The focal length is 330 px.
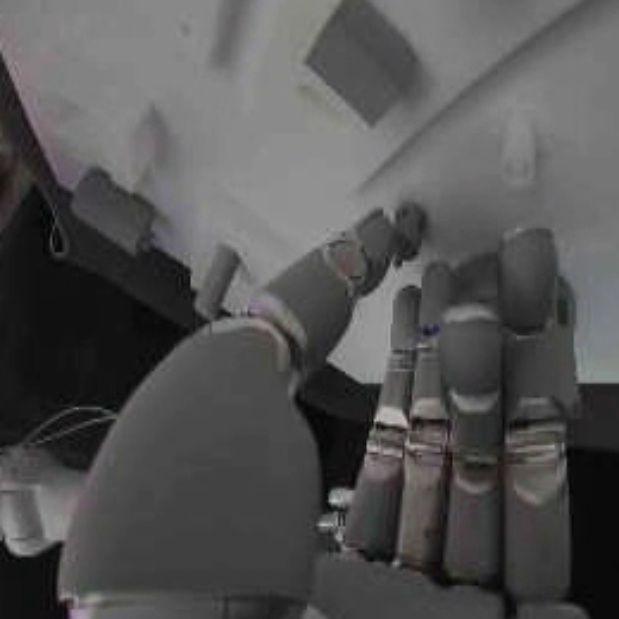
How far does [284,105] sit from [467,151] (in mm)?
61

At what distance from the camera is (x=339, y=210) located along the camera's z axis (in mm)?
141

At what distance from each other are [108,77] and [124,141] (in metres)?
0.03

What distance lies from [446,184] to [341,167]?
0.04 meters

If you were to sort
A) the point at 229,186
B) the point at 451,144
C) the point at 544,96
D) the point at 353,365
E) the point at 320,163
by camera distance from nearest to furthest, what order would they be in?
1. the point at 544,96
2. the point at 451,144
3. the point at 320,163
4. the point at 229,186
5. the point at 353,365

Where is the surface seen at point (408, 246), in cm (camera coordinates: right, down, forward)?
(3.4, -1.8, 11.2)

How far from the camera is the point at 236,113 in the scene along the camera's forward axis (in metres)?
0.12

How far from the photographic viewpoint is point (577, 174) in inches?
2.94

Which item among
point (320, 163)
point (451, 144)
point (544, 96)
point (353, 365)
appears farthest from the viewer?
point (353, 365)

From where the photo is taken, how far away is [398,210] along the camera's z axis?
121 millimetres

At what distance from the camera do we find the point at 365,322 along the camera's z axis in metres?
0.22

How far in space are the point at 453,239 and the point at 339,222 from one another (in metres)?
0.05

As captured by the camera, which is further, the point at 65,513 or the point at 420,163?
the point at 65,513

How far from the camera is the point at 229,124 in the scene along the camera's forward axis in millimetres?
132

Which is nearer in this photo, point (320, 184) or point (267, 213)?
point (320, 184)

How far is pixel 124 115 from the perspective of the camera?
0.448 ft

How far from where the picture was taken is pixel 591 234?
0.09 metres

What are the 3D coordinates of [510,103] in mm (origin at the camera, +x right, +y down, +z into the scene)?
(53, -47, 73)

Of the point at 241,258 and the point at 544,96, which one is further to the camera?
the point at 241,258

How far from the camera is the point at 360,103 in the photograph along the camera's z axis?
0.232 feet

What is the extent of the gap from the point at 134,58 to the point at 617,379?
0.26 m

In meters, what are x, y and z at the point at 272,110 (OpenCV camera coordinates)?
(-0.014, -0.057, 0.111)

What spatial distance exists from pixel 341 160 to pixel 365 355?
18.1 centimetres
